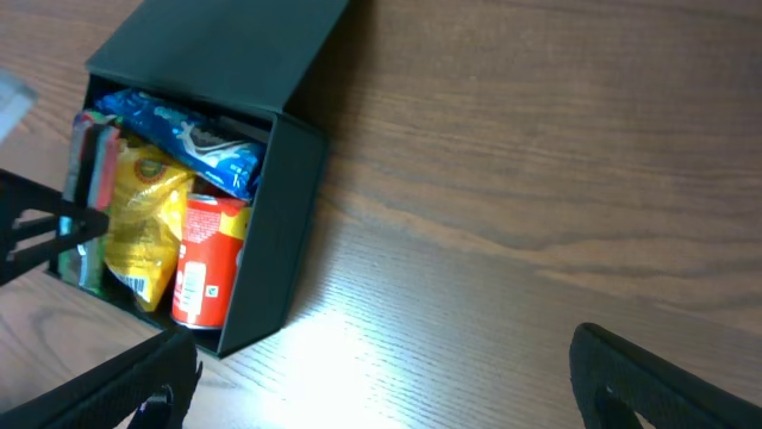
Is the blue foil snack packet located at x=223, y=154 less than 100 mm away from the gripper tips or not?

no

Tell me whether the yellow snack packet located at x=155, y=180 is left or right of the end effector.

left

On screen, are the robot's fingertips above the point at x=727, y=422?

yes

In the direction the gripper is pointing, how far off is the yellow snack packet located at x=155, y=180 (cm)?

21.2 cm

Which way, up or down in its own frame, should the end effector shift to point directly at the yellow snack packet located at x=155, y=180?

down

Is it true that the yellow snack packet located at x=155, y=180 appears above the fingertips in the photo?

yes

